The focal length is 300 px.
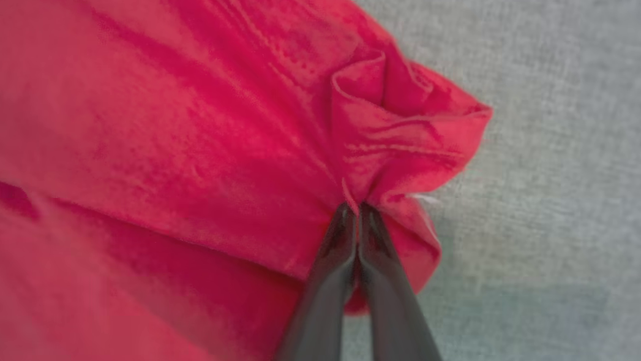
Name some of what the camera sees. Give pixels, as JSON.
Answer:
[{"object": "red fabric", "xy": [394, 122]}]

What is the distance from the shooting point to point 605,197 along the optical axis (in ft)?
0.267

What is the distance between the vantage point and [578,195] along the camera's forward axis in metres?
0.082

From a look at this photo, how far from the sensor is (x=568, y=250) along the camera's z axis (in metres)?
0.086

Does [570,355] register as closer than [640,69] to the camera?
No

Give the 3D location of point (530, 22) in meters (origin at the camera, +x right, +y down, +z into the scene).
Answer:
(0.056, -0.042, 0.074)

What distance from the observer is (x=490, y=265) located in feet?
0.292

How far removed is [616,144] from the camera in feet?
0.256

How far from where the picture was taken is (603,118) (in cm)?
7.7

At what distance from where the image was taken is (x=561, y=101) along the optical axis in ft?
0.254

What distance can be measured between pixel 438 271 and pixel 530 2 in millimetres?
80

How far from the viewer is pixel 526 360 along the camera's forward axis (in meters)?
0.095

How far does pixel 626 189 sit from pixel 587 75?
3.7 centimetres

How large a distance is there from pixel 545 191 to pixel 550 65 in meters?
0.036

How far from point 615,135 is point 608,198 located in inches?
0.75

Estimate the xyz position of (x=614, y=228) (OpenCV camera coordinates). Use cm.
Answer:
(9.1, 1.5, 8.3)
